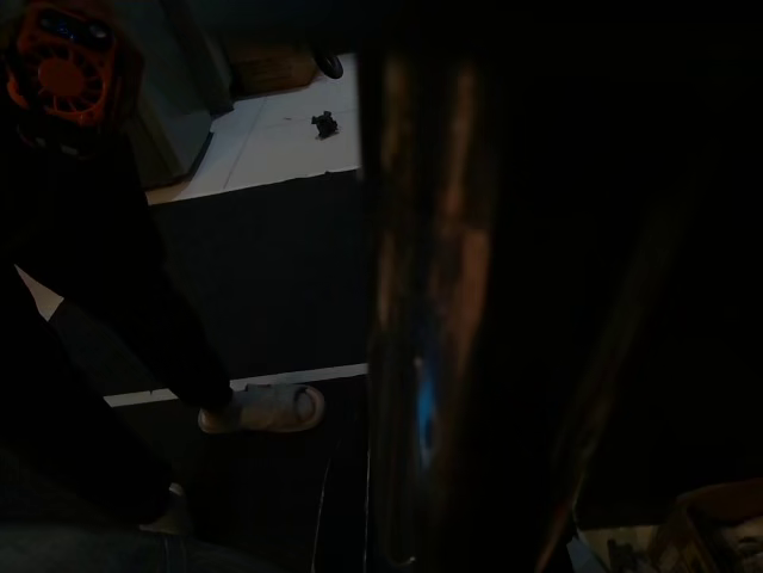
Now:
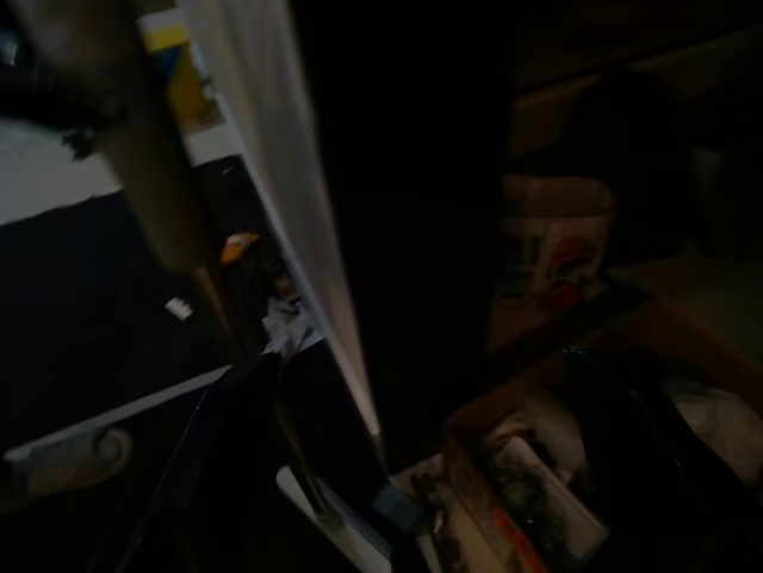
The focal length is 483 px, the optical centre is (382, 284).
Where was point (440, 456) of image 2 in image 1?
[649, 531]
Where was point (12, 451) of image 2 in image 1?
[233, 382]
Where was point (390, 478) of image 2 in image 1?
[579, 532]
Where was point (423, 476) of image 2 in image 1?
[624, 547]
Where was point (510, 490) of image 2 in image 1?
out of view
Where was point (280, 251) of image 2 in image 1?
hidden
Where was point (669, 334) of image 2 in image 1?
out of view
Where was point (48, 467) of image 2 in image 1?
[257, 405]
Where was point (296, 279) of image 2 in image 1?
hidden
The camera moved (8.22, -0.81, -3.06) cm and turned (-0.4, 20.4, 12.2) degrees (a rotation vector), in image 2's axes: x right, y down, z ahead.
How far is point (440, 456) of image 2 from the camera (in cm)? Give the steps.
Match in image 1: (649, 531)
Lens distortion: small
With the camera's turn undone = (649, 531) rotated by (0.4, -20.4, -12.2) degrees = (493, 458)
Parallax in x = 493 − 440 = 53 px
Pixels from centre = 493 − 382 = 111 px
Depth = (focal length × move right − pixels from centre × move ahead) ÷ parallax = (483 × 8.22 − 111 × (-3.06)) ÷ 53 = (3970.26 − (-339.66)) ÷ 53 = 4309.92 ÷ 53 = 81.3 cm
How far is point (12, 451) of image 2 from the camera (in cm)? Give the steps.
Match in image 1: (233, 382)
Lens distortion: small
With the camera's turn undone = (233, 382) rotated by (0.4, -20.4, -12.2) degrees = (44, 453)
Parallax in x = 44 − 12 = 32 px
Pixels from centre = 44 − 382 = -338 px
Depth = (focal length × move right − pixels from centre × move ahead) ÷ parallax = (483 × 8.22 − (-338) × (-3.06)) ÷ 32 = (3970.26 − 1034.28) ÷ 32 = 2935.98 ÷ 32 = 91.7 cm
